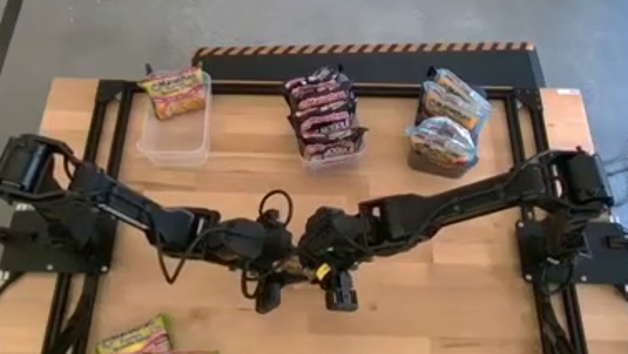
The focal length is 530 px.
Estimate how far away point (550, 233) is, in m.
0.913
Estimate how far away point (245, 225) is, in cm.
81.0
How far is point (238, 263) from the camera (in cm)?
88.3
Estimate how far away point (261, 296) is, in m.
0.880
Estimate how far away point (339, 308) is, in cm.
85.3
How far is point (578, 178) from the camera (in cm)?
69.1
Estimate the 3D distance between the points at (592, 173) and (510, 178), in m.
0.104
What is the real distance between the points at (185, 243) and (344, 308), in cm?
27.5
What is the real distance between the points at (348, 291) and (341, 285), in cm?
1.6
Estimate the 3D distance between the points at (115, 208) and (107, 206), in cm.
1.1
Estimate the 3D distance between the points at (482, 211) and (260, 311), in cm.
40.2
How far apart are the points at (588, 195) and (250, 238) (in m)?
0.473
